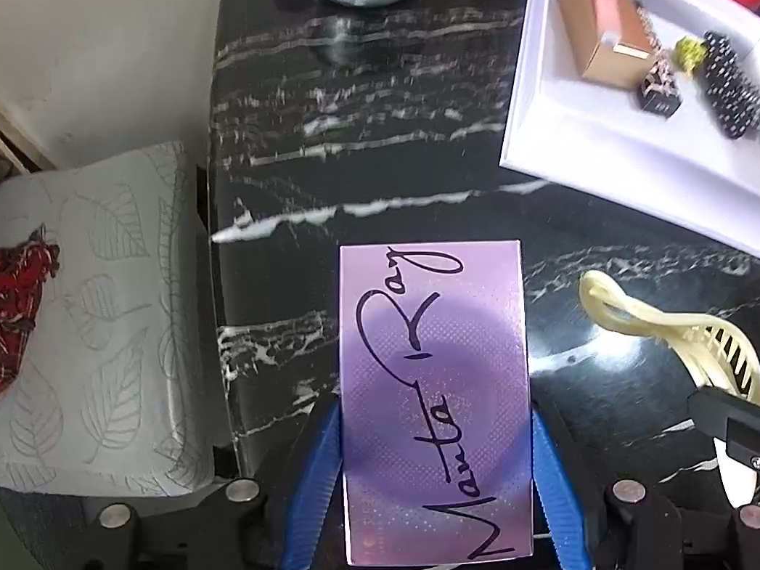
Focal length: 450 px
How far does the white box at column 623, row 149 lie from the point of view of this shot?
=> 20.4 centimetres
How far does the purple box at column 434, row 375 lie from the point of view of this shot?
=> 11.3 centimetres
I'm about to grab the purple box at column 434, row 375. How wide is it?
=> 4.9 centimetres
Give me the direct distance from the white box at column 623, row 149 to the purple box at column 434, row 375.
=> 16.2 centimetres
